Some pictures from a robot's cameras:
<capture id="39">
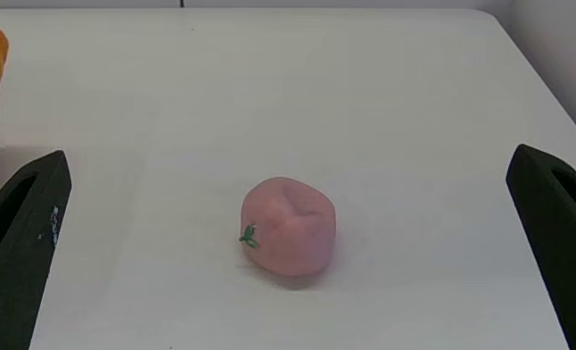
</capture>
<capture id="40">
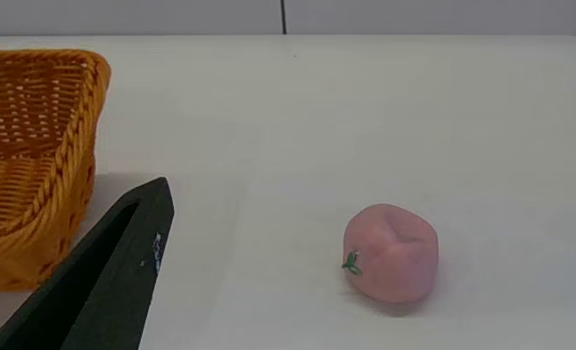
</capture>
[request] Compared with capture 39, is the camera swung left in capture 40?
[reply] yes
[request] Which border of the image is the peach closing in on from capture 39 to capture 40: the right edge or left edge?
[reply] right edge
